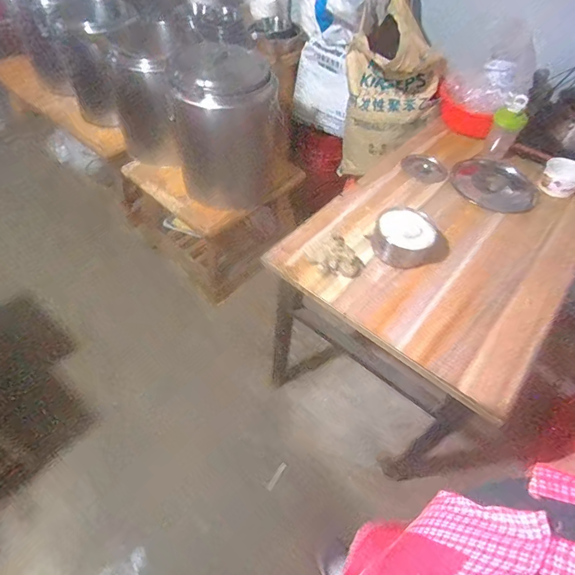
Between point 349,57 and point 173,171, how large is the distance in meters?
0.786

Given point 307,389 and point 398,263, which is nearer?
point 398,263

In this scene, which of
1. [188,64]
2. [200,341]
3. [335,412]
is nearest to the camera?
[188,64]

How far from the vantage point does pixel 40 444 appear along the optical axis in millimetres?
1305

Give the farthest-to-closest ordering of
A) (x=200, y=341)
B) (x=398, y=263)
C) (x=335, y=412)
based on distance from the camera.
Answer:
(x=200, y=341) > (x=335, y=412) > (x=398, y=263)

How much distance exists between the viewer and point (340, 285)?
0.906 metres

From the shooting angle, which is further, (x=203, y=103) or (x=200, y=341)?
(x=200, y=341)

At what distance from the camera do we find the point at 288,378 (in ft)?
4.971

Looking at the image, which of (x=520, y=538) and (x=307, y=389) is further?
(x=307, y=389)

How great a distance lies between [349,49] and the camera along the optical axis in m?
1.419

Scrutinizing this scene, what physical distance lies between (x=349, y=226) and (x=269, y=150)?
54.6 centimetres

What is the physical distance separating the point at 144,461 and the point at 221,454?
268 millimetres

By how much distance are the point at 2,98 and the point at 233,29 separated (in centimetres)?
149.5

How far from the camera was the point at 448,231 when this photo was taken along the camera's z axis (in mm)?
1065

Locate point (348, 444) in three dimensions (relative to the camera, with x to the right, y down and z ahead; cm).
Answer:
(22.2, 57.2, 144.8)

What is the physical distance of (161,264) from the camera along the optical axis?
173.7 centimetres

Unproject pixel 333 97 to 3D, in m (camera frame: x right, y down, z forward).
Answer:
(0.185, -0.764, 1.606)

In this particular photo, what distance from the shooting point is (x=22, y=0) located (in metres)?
1.635

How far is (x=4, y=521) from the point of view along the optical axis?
3.718 ft

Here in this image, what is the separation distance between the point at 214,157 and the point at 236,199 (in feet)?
0.539

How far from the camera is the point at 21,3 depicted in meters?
1.639

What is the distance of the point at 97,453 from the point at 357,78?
1.617m

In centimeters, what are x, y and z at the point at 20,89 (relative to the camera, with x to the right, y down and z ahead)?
(-136.9, -101.2, 203.8)
